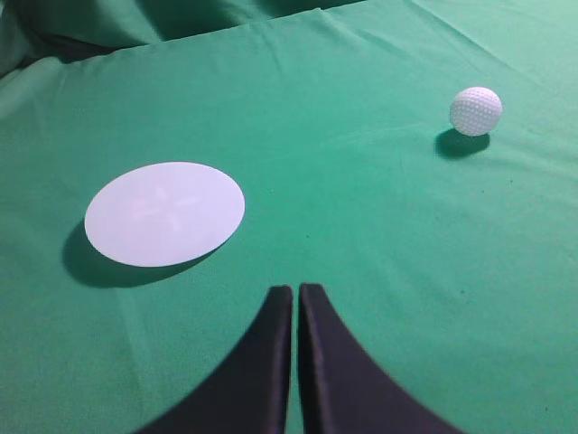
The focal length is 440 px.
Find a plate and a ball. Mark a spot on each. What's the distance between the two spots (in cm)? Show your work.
Plate: at (164, 214), depth ≈ 34.0 cm
Ball: at (476, 110), depth ≈ 35.9 cm
Difference in the image plane ≈ 25.9 cm
Depth difference = 35.9 - 34.0 = 1.9 cm
Straight-line distance = sqrt(difference in the image plane^2 + depth difference^2) = sqrt(25.9^2 + 1.9^2) = 26.0 cm
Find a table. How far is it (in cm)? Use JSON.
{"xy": [361, 235], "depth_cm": 30.8}
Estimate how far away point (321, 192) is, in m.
0.350
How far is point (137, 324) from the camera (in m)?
0.275
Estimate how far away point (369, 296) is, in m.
0.269
